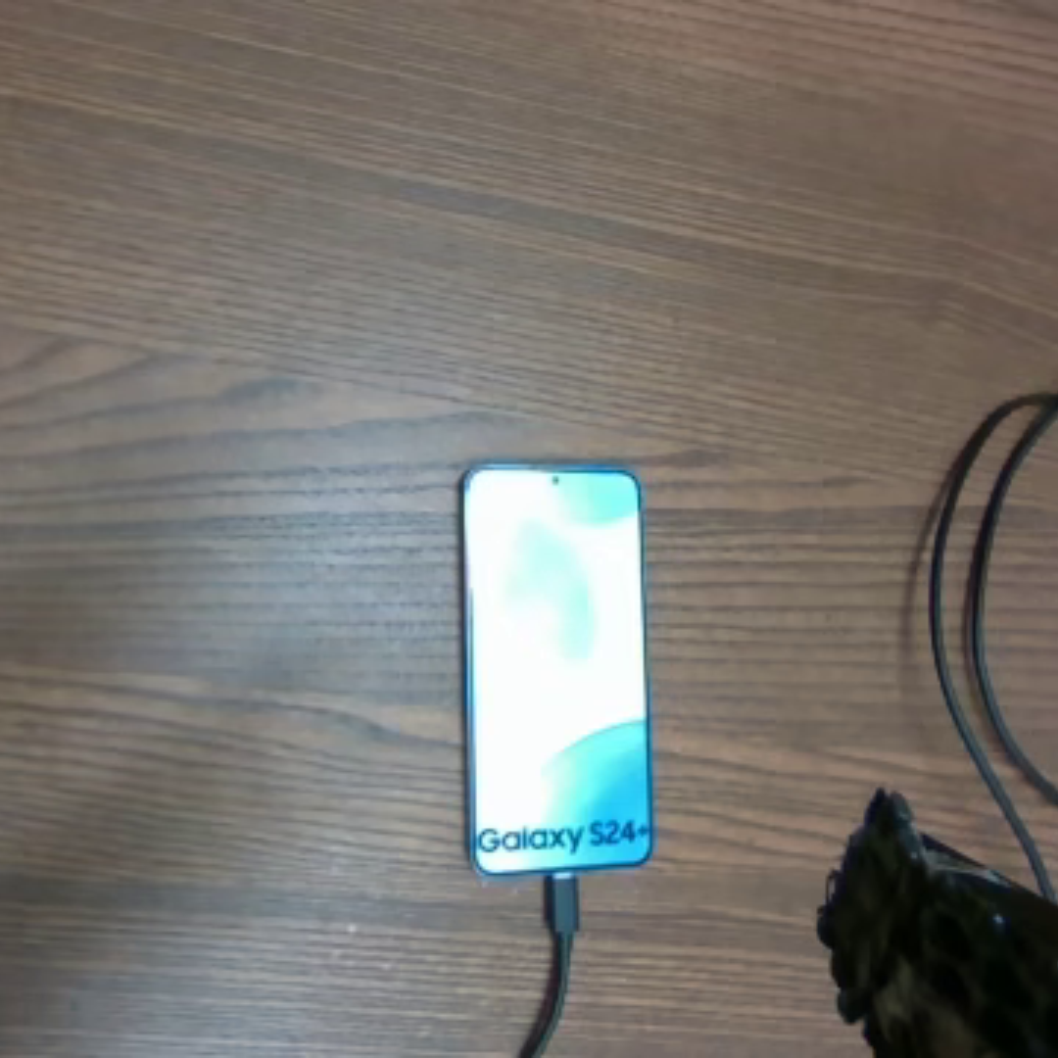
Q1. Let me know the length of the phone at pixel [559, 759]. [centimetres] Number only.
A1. 16

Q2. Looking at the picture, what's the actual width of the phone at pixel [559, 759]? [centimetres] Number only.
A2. 7

